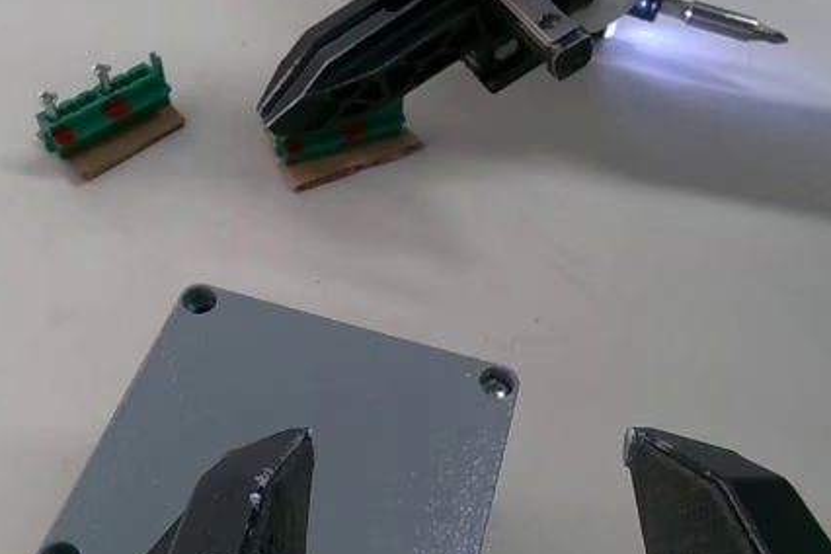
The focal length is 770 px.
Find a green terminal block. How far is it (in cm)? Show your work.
Location: (131, 96)
Endpoints: (39, 135), (162, 71)
Size in pixels = sqrt((162 - 39)^2 + (135 - 71)^2) = 139 px
Physical size ≈ 4.7 cm
Depth = focal length * physical size / size in pixels = 770 * 4.7 / 139 = 26.0 cm
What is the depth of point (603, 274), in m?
0.257
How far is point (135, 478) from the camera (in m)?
0.145
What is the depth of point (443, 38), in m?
0.238
